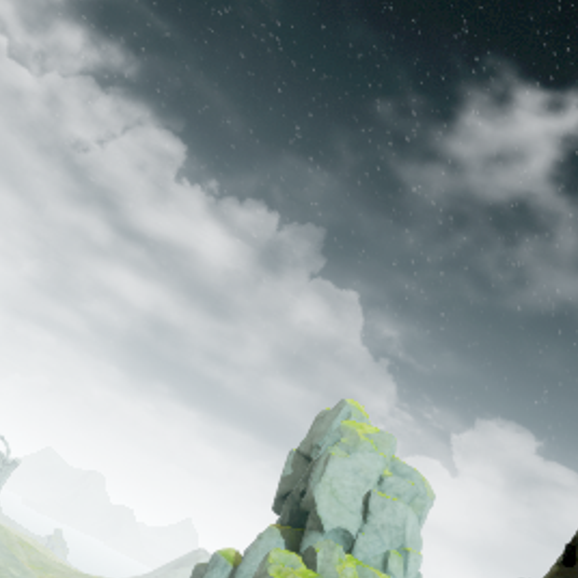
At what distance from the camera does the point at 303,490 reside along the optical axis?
4274 cm

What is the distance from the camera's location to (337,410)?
51.3 m

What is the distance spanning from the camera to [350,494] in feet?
135

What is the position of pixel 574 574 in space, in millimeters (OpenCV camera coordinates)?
(2744, 2767, 6185)

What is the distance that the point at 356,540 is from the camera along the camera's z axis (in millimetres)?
39356

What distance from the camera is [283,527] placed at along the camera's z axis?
42.3 meters

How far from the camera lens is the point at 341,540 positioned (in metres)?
39.8

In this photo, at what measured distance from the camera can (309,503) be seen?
135 feet

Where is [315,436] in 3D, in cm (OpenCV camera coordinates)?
(222, 1144, 5062)

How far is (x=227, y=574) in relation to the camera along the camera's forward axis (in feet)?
136

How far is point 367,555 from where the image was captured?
3899cm
